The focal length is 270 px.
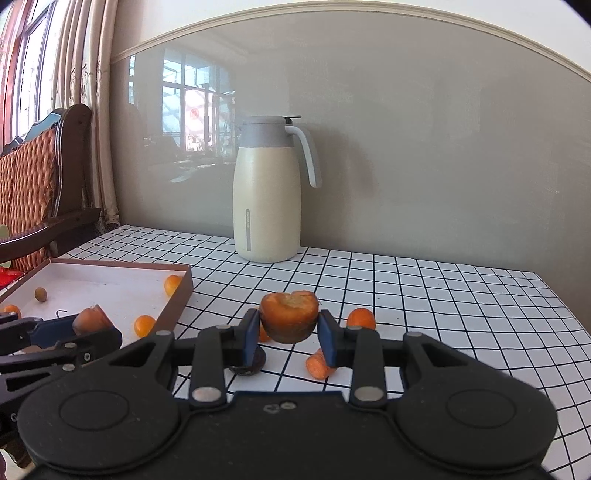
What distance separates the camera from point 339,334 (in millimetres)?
104

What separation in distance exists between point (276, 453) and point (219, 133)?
670mm

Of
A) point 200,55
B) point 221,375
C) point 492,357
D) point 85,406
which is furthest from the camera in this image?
point 200,55

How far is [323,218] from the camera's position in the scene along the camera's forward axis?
1.993ft

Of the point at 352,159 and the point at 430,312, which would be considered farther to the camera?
the point at 352,159

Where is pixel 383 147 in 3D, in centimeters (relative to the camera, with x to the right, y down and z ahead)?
(19.6, -21.5, 51.8)

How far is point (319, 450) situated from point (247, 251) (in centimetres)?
48.8

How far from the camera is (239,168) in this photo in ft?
1.61

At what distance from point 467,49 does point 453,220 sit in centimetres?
39.6

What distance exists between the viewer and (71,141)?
576 millimetres

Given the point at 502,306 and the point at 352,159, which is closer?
the point at 502,306

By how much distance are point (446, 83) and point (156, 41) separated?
756 mm

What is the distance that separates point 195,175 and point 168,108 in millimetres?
208

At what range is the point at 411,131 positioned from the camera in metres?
0.49

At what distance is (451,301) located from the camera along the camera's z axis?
1.300 feet

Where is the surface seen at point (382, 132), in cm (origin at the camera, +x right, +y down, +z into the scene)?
(19.4, -24.5, 50.7)

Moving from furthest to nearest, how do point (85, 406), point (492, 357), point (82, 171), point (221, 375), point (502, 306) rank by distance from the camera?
point (82, 171) > point (502, 306) > point (492, 357) > point (221, 375) > point (85, 406)

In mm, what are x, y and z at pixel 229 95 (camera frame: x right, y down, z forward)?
(-138, -366, 564)

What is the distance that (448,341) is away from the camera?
309 millimetres

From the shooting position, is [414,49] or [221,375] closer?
[221,375]

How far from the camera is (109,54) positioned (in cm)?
55.3

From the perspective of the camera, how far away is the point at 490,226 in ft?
1.64

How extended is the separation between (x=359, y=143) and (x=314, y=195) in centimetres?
15.1
